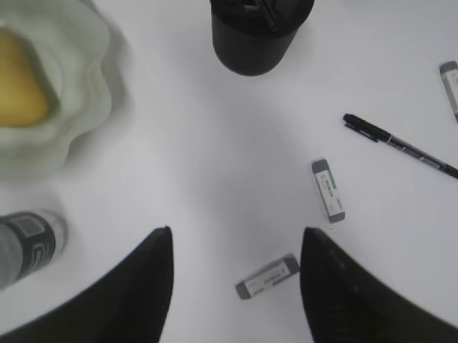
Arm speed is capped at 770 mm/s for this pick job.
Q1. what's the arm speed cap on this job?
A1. The arm speed is capped at 770 mm/s.

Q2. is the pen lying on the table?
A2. Yes, on the right side.

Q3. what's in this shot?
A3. A white tabletop seen from above with a pale green dish holding something yellow-orange, a black container, a grey cylindrical object, a black pen and a few small grey and white blocks, with two dark gripper fingers at the bottom.

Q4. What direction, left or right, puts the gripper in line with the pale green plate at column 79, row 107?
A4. From what I can see, left.

